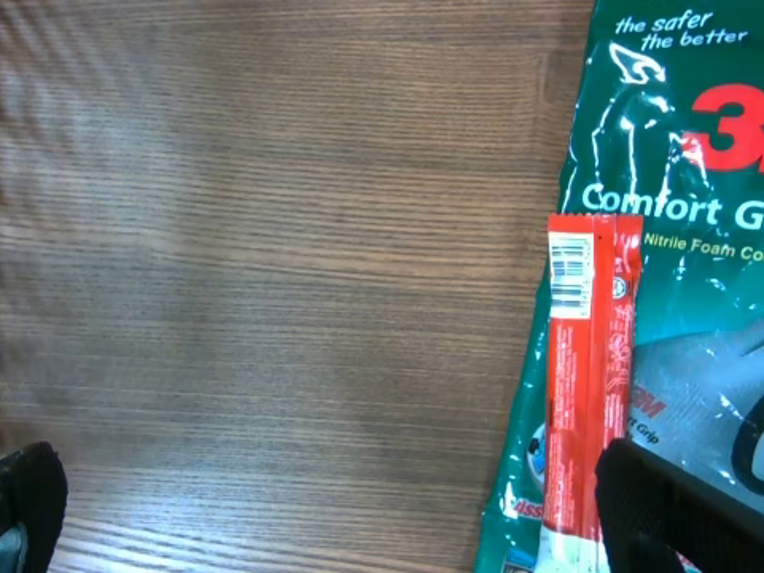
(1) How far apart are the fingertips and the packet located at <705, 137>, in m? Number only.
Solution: 0.180
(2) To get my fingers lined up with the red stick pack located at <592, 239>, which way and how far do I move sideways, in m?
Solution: right 0.097
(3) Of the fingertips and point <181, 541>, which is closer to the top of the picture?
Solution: the fingertips
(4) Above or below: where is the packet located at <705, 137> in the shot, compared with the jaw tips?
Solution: above
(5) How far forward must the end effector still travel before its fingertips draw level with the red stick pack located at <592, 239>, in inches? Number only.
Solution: 4.3
